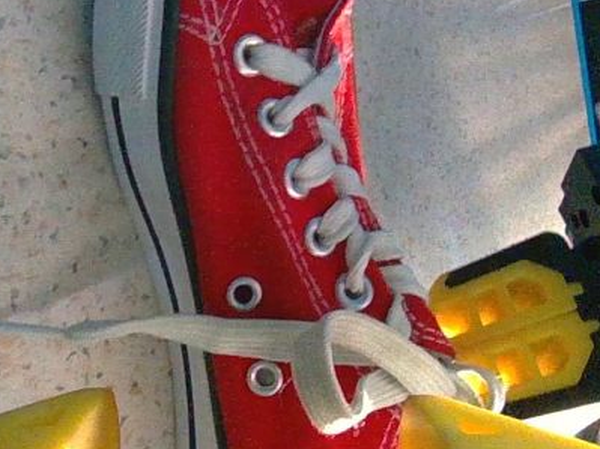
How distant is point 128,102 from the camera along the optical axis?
0.451ft

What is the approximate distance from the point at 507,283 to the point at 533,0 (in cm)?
38.7

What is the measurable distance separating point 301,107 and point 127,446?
100 millimetres

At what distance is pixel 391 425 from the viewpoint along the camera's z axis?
139 millimetres

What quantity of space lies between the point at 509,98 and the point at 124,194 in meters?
0.346

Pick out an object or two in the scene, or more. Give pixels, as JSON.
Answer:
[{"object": "white laces", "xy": [221, 337]}]

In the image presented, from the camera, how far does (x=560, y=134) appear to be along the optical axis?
21.19 inches

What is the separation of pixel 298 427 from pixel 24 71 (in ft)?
0.348

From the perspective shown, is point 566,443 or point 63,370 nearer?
point 566,443

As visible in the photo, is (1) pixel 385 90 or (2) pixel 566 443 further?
(1) pixel 385 90

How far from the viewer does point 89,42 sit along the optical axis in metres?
0.150

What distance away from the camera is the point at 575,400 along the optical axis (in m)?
0.171

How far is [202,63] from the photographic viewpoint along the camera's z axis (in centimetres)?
13.4

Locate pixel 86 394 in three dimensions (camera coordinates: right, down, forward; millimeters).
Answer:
(-32, 25, 84)

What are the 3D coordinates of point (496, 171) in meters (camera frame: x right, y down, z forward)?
(0.130, -0.035, 0.398)

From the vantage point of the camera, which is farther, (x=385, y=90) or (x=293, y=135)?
(x=385, y=90)

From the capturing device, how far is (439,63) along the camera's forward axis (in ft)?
1.096

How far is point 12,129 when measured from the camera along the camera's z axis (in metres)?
0.132
